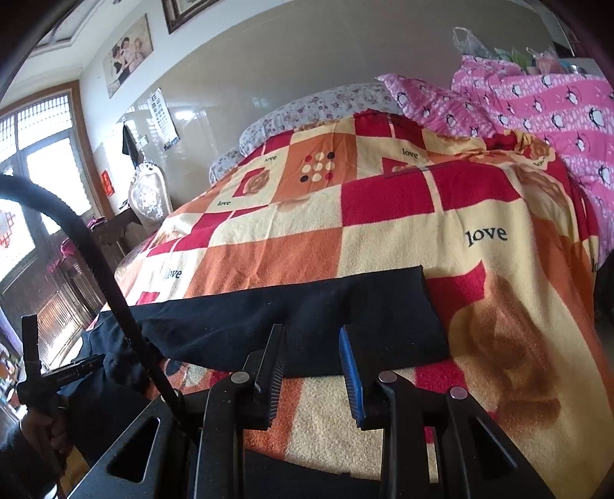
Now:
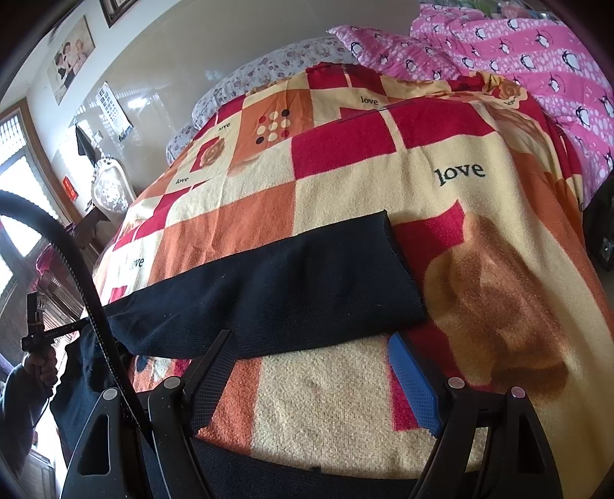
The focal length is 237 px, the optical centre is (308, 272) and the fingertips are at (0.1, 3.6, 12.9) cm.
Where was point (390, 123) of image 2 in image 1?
[431, 184]
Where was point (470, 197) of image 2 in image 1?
[492, 258]
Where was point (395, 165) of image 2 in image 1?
[432, 225]
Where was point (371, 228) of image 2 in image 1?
[409, 280]
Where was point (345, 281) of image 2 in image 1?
[385, 322]
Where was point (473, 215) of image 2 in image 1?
[493, 275]
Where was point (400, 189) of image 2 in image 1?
[435, 247]
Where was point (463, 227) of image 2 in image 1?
[484, 285]
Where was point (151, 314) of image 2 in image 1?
[190, 325]
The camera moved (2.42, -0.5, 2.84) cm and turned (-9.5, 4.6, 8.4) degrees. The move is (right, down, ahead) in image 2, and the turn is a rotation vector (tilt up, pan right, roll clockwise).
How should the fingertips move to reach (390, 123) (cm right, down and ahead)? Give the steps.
Match in image 1: (431, 184)
Lens distortion: too large to triangulate
Depth by eye ≈ 23.5 cm
Right of the camera ≈ 9.9 cm
Down from the camera ≈ -18.3 cm
From the fingertips = (right, down, depth) − fingertips = (9.9, -18.3, 23.5) − (0.1, 3.6, 12.9) = (9.8, -21.9, 10.6) cm
Between the fingers? no
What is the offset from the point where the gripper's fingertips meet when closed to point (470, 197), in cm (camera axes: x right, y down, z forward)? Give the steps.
Match in image 1: (492, 258)
Lens distortion: too large to triangulate
Depth by eye ≈ 15.7 cm
Right of the camera ≈ 13.5 cm
Down from the camera ≈ -6.3 cm
From the fingertips = (right, down, depth) − fingertips = (13.5, -6.3, 15.7) − (0.1, 3.6, 12.9) = (13.4, -9.9, 2.8) cm
Between the fingers? no
